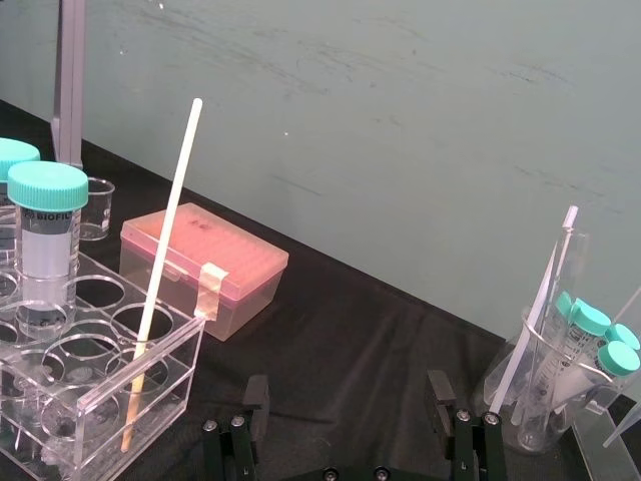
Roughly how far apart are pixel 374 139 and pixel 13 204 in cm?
58.6

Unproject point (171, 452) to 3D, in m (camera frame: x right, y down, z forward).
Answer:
(-0.088, 0.118, 0.225)

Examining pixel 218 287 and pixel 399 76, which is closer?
pixel 218 287

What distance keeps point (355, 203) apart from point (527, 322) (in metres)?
0.479

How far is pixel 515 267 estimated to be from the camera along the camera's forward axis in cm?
69.6

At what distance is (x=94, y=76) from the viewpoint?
2.815 feet

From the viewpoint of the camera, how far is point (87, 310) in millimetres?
248

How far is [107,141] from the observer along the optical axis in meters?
0.908

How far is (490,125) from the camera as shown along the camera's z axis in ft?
2.097

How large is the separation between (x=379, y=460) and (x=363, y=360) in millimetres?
96

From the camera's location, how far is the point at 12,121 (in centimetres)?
55.1

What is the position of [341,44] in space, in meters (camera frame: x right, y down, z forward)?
(0.028, -0.348, 0.675)

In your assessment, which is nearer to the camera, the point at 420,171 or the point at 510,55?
the point at 510,55

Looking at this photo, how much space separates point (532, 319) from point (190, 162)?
0.745 m

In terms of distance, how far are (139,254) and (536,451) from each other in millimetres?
355

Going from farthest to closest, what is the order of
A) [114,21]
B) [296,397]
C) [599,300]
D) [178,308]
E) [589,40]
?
1. [114,21]
2. [599,300]
3. [589,40]
4. [178,308]
5. [296,397]

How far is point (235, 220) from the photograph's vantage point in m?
0.507

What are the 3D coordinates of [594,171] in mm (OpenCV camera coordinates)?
(422, -117, 611)

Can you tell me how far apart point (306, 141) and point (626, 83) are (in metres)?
0.507

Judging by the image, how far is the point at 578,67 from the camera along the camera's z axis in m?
0.577

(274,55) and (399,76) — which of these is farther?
(274,55)

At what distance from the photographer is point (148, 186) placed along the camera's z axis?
51.0 cm

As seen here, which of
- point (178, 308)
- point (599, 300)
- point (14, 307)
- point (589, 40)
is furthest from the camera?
point (599, 300)
